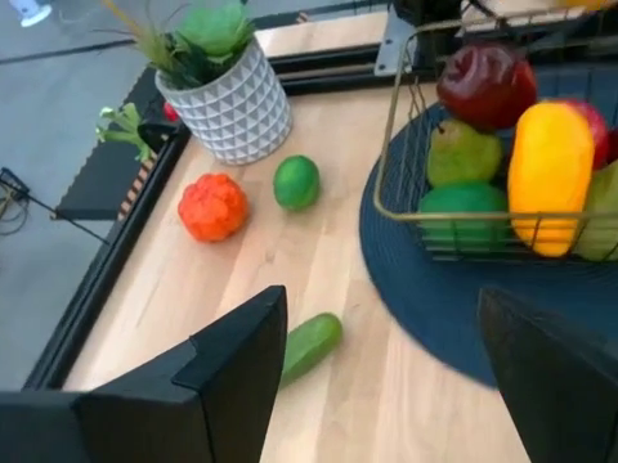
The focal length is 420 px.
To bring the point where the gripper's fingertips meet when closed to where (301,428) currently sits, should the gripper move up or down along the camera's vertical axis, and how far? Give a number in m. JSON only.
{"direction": "down", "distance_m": 0.148}

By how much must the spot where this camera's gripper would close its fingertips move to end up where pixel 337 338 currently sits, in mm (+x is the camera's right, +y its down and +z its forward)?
(7, 74, 258)

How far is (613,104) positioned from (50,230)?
2337mm

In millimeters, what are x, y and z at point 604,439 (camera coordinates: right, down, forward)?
(44, 31, 58)

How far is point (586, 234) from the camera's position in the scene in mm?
297

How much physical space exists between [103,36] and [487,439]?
370.9 centimetres

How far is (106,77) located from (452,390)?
3.09 m

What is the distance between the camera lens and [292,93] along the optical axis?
60.3 cm

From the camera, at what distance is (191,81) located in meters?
0.46

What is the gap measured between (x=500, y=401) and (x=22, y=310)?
6.885 ft

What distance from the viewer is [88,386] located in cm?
45.7

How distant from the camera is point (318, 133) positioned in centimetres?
55.0

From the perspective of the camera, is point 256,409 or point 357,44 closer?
point 256,409

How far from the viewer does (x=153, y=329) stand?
1.534ft

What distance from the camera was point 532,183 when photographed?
0.29 m

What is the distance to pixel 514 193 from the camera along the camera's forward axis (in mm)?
307

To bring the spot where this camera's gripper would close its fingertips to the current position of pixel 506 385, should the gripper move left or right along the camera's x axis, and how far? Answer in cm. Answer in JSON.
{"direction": "right", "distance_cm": 2.4}

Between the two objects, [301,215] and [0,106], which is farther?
[0,106]

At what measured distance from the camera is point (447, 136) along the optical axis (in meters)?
0.36

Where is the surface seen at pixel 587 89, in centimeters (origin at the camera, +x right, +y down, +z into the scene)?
(30.5, -15.6, 43.0)

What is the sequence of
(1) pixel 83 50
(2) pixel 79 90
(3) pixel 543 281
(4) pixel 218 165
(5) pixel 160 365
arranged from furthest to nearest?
(1) pixel 83 50 → (2) pixel 79 90 → (4) pixel 218 165 → (3) pixel 543 281 → (5) pixel 160 365

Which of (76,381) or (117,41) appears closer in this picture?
(76,381)

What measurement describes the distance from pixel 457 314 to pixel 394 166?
188mm

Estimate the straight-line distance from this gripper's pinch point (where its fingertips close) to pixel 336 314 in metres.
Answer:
0.30

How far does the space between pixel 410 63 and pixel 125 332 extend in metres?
0.47

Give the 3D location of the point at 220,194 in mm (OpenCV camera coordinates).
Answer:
(-96, -40, 470)

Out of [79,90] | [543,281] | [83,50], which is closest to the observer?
[543,281]
